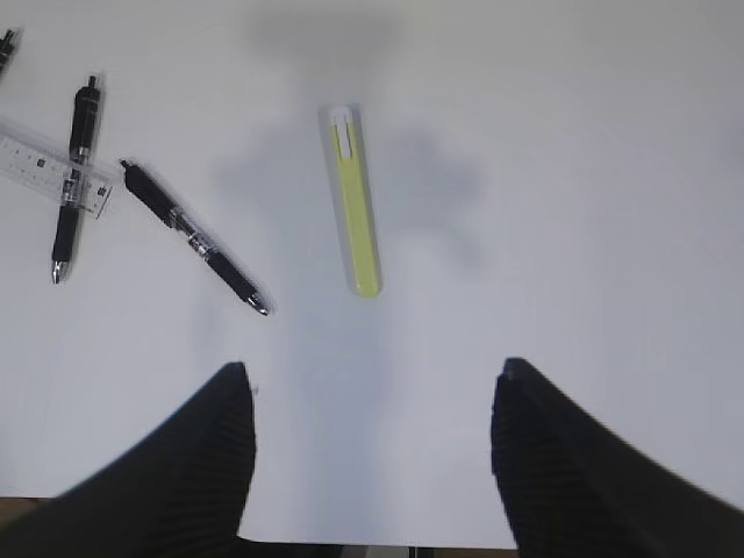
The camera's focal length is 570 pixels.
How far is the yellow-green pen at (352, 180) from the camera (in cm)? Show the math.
Physical size ≈ 12.7 cm
Edge pixels: (341, 107), (371, 297)
Size in the image = sqrt((371 - 341)^2 + (297 - 107)^2) = 192 px
Distance from the camera = focal length * physical size / size in the image = 570 * 12.7 / 192 = 37.7 cm
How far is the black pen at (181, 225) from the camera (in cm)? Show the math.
Physical size ≈ 14.0 cm
Edge pixels: (125, 169), (267, 312)
Size in the image = sqrt((267 - 125)^2 + (312 - 169)^2) = 202 px
Distance from the camera = focal length * physical size / size in the image = 570 * 14.0 / 202 = 39.5 cm
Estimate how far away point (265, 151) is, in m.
0.394
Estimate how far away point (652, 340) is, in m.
0.359
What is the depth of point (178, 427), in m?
0.090
